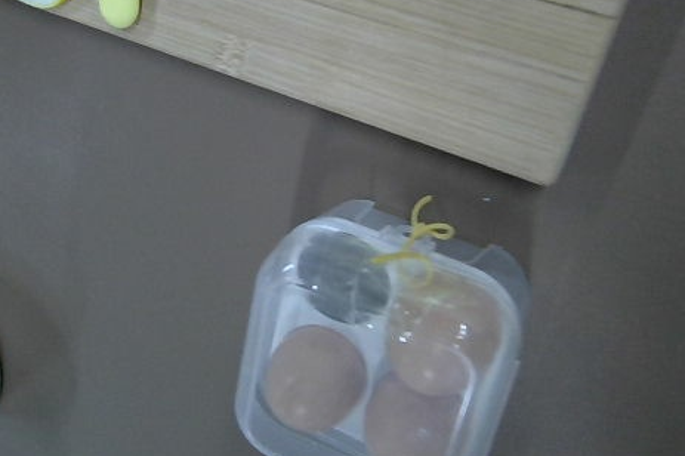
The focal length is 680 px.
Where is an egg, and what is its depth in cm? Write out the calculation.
Location: (317, 378)
Opposite edges: (275, 416), (349, 342)
Span in the image = sqrt((349 - 275)^2 + (416 - 342)^2) = 105 px
True span ≈ 4.3 cm
Depth = focal length * true span / span in the image = 680 * 4.3 / 105 = 27.8 cm
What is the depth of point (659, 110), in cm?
24.2
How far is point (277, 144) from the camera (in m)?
0.320
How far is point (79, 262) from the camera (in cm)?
40.3
